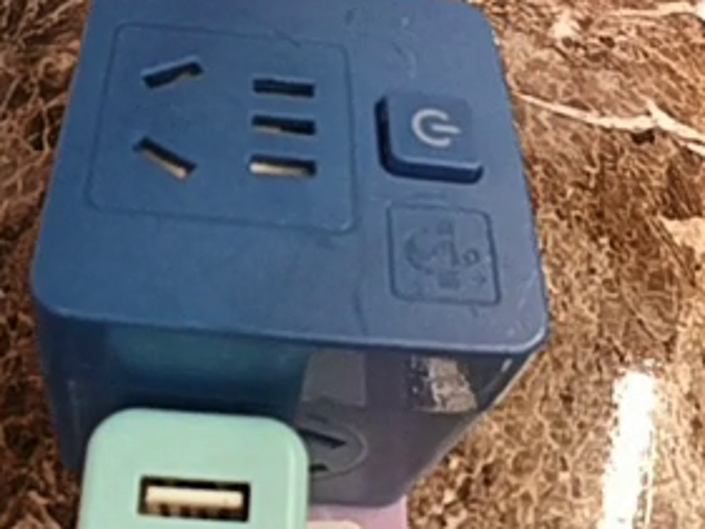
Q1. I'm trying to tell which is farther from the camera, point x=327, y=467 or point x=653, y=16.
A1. point x=653, y=16

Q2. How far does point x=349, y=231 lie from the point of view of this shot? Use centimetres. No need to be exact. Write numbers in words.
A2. ten centimetres

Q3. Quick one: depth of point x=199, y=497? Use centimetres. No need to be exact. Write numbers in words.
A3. nine centimetres

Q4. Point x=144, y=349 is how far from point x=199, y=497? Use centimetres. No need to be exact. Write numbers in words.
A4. two centimetres

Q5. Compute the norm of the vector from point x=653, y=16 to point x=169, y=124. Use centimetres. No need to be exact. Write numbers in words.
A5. twenty-three centimetres

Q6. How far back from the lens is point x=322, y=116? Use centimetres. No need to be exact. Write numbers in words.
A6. eleven centimetres

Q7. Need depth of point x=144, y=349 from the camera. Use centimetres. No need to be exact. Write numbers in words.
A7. nine centimetres

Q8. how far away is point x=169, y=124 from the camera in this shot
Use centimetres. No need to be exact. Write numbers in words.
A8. ten centimetres

